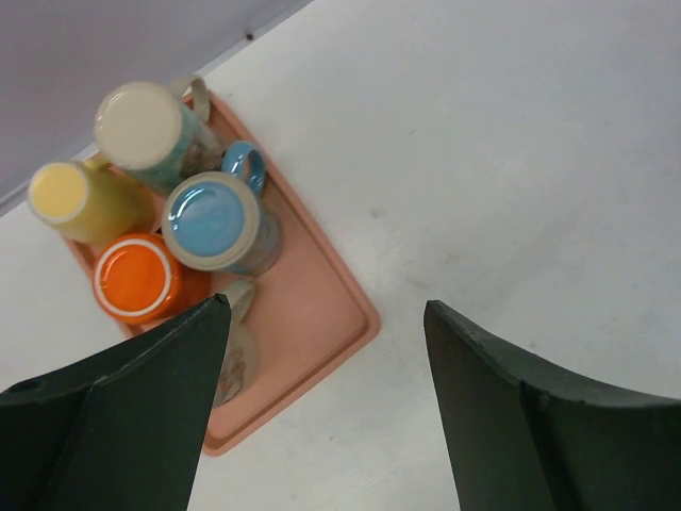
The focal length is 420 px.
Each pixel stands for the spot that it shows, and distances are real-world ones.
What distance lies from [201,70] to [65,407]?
20.62 inches

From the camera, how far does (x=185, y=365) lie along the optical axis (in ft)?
0.37

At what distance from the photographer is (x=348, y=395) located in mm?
453

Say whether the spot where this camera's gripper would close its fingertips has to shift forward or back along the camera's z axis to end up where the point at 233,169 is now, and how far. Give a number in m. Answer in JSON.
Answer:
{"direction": "forward", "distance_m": 0.218}

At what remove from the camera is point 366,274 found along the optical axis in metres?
0.47

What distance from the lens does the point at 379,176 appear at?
47.7 cm

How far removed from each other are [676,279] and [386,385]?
337 millimetres

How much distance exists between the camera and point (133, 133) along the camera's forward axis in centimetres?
33.1

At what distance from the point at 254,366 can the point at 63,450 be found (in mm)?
375

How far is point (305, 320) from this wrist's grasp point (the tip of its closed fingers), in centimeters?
30.5

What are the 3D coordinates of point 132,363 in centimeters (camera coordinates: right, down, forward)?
(-4.4, 2.2, 8.8)

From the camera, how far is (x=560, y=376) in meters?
0.08

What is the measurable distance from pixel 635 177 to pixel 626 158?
0.02 meters

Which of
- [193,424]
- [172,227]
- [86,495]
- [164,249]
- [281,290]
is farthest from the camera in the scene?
[281,290]

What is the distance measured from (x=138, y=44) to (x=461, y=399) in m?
0.50

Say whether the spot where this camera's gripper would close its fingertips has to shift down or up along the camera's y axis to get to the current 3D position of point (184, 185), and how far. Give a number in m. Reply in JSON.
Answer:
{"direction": "up", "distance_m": 0.080}

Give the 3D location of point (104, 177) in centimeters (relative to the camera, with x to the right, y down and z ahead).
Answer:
(-21.7, -7.7, 38.5)

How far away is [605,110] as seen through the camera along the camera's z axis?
1.557 ft

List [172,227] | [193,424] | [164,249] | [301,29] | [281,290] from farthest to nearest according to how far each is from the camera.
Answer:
[301,29] > [281,290] > [164,249] > [172,227] > [193,424]

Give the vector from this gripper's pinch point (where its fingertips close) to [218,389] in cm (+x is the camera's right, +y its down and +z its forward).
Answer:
(-9.1, 8.6, 18.5)

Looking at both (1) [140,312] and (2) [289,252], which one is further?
(2) [289,252]

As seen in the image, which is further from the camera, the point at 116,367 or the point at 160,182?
the point at 160,182

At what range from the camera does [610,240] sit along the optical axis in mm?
459

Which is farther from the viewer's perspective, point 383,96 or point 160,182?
point 383,96

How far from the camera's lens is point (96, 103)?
0.48 m

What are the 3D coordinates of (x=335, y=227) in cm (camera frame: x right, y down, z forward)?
(-0.3, -3.7, 47.3)

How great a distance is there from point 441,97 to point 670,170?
0.886ft
